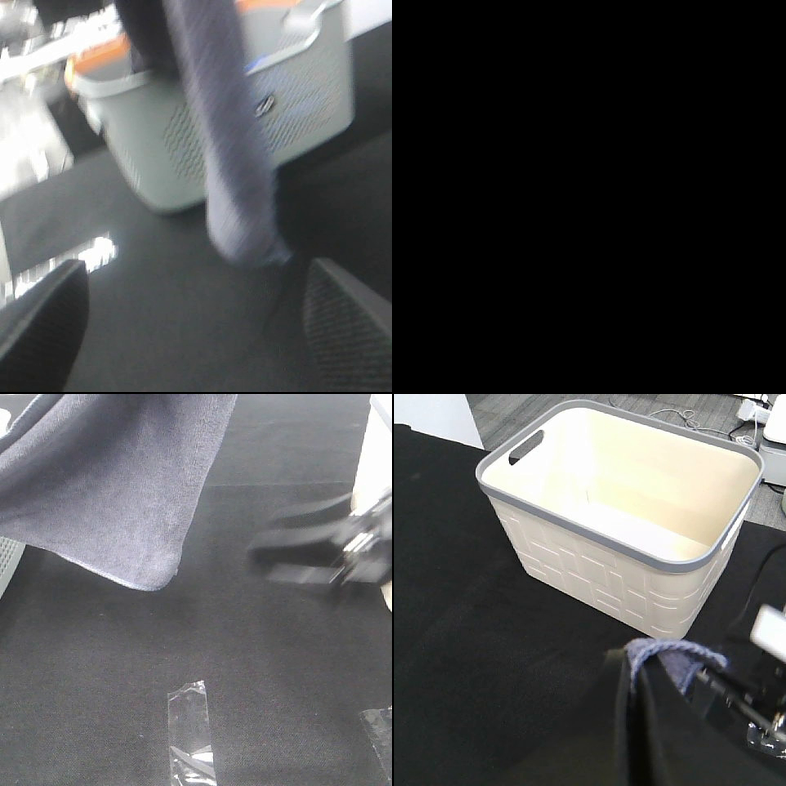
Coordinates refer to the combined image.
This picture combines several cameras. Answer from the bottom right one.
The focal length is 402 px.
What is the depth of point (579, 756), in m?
0.066
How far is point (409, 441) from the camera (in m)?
0.983
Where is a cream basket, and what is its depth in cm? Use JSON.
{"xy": [615, 556], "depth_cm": 51.3}
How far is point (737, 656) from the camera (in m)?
0.600
